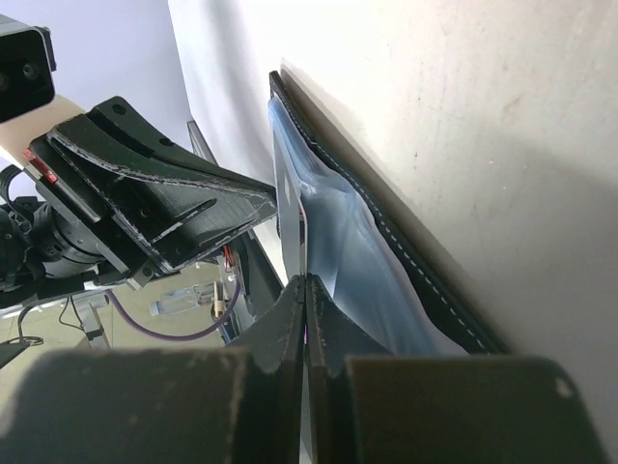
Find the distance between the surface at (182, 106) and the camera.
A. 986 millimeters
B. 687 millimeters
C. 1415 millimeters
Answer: B
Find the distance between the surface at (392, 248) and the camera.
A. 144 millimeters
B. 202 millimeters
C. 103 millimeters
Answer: C
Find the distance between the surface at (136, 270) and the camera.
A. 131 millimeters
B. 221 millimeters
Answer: B
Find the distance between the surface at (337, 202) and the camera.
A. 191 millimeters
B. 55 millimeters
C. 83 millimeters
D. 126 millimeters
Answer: D
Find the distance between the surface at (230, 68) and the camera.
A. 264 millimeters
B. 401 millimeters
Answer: A
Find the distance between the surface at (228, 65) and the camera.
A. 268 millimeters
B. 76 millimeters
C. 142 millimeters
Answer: A
